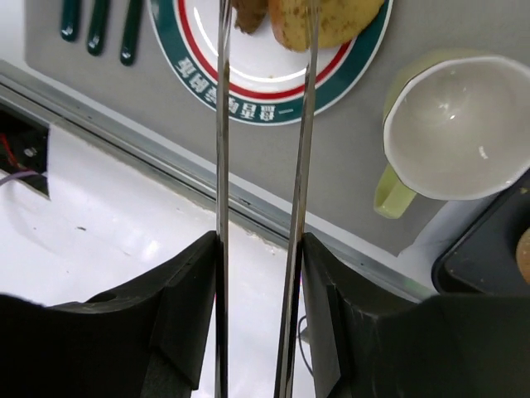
fingertips → the black tray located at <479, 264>:
29.3 cm.
the tan bread slice located at <344, 18> lateral side vs the fingertips:
Right.
approach-axis distance from the jaw tips to the tan bread slice located at <344, 18>:
15.6 cm.
